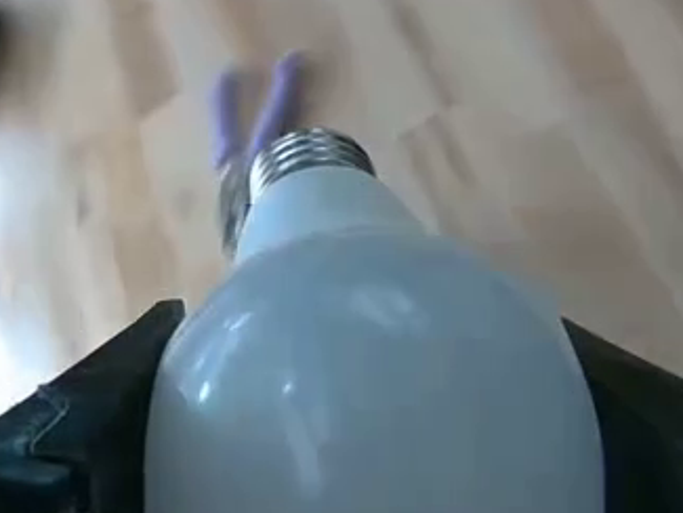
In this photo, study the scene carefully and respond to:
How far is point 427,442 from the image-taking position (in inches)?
2.84

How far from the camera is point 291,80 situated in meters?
0.469

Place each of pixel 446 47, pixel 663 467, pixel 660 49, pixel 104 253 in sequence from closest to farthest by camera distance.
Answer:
pixel 663 467 → pixel 660 49 → pixel 446 47 → pixel 104 253

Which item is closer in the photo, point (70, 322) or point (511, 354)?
point (511, 354)

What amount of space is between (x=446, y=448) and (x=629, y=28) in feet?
1.242

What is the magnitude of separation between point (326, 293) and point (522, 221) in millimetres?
331

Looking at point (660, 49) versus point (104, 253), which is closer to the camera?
point (660, 49)

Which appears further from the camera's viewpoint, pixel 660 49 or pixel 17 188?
pixel 17 188

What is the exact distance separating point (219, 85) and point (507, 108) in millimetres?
211

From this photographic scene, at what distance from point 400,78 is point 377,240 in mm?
372

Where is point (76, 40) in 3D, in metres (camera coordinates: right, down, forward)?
(-0.234, -0.190, 0.577)

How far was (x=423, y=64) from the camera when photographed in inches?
17.08

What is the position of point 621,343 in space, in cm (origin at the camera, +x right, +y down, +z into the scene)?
(14.2, 4.4, 36.0)

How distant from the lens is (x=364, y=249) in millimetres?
84

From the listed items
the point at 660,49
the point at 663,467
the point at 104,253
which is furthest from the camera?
the point at 104,253

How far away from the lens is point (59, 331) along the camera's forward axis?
517 millimetres

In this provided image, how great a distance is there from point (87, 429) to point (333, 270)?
0.105 ft

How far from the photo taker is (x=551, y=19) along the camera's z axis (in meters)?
0.405

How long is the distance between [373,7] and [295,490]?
1.421ft

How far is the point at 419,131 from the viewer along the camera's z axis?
42.7 cm

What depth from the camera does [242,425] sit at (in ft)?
0.239

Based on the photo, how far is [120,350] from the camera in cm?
8.6

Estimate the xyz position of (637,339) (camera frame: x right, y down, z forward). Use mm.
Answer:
(149, 41, 357)
